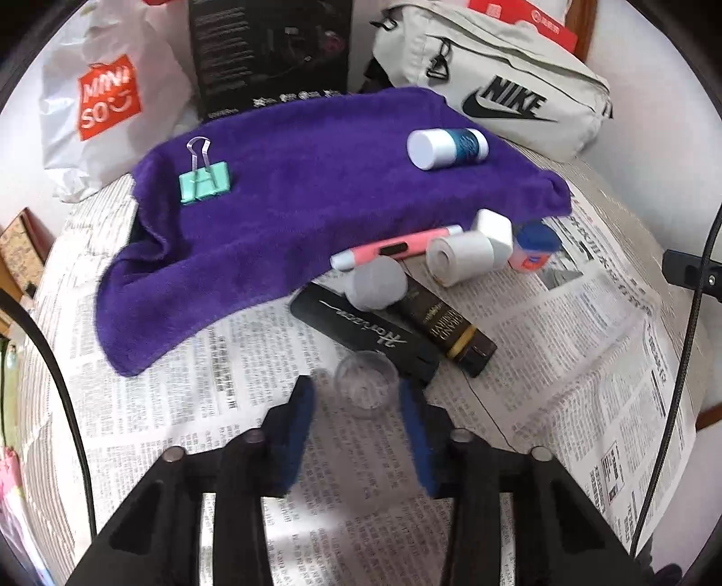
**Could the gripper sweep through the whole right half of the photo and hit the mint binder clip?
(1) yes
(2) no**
2

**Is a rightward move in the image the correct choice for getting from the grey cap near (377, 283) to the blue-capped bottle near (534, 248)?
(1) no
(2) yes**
2

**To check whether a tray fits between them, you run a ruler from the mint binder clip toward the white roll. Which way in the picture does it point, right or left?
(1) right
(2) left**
1

